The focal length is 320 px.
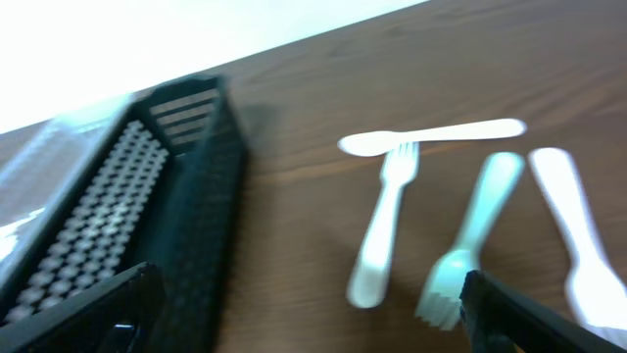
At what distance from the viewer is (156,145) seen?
1.242 ft

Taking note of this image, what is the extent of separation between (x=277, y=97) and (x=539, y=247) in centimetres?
34.5

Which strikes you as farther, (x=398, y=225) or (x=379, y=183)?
(x=379, y=183)

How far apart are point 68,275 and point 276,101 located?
29.9 centimetres

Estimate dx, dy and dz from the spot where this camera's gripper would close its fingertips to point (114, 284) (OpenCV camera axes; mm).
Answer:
(-50, -7, -15)

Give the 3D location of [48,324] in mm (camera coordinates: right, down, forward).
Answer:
(-51, 29, 61)

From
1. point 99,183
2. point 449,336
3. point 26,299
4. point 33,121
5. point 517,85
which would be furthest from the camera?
point 33,121

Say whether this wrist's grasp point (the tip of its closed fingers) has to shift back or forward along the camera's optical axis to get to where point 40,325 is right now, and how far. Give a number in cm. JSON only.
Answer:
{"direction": "back", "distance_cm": 3.4}

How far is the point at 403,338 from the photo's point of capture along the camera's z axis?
0.649 feet

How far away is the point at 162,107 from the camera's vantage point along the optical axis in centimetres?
36.2

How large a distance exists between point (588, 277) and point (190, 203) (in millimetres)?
257

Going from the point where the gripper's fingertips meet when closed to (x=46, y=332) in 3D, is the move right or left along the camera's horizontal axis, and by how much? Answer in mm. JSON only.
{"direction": "left", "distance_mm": 49}

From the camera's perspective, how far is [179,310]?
0.195 metres

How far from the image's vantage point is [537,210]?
22.9cm

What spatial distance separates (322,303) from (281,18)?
1.517 ft

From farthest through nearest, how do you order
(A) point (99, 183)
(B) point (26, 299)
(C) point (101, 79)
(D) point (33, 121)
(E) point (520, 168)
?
(D) point (33, 121)
(C) point (101, 79)
(A) point (99, 183)
(E) point (520, 168)
(B) point (26, 299)

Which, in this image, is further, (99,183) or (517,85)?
(517,85)

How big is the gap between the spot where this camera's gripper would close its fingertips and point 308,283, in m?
0.154

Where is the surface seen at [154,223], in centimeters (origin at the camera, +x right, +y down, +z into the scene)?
(-16.4, 5.0, 33.1)

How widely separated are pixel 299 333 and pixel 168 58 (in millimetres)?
537

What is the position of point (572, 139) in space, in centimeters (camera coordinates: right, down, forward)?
(21.8, -3.0, 26.1)

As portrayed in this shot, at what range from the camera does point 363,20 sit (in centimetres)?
53.1

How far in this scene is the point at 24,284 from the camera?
21.8cm

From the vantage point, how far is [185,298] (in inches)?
7.98

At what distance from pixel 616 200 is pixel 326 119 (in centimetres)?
26.4

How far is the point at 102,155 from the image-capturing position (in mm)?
307

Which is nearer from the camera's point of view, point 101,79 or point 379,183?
point 379,183
